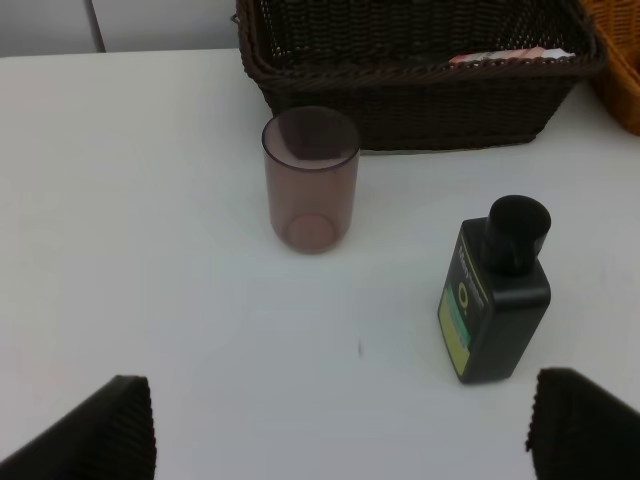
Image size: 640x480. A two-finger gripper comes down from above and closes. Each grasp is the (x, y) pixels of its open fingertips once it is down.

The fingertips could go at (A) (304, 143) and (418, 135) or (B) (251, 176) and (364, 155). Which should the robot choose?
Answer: B

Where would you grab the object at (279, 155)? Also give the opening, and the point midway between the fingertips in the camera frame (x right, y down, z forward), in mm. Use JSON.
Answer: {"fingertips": [[249, 169], [372, 173]], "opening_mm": 89, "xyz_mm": [-10, -53, 441]}

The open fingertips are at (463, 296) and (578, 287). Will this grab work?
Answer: No

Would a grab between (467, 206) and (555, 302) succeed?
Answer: Yes

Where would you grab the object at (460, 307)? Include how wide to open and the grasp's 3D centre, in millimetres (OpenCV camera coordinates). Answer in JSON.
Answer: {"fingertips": [[451, 254], [561, 248]], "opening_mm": 64, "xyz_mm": [103, 4, 344]}

